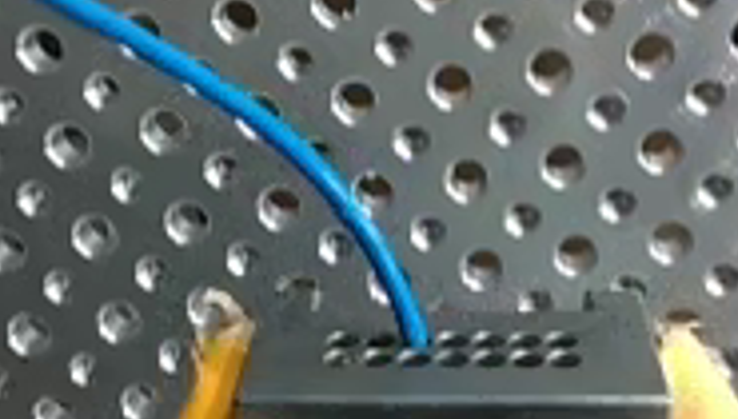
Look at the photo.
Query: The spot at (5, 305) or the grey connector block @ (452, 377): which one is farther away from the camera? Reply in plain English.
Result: For the spot at (5, 305) versus the grey connector block @ (452, 377), the deeper object is the spot at (5, 305).
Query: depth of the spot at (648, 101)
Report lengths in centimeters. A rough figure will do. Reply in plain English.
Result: From the lens, the spot at (648, 101) is about 24 cm away.
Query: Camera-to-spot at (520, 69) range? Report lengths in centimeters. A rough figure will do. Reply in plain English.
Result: The spot at (520, 69) sits 24 cm from the camera.
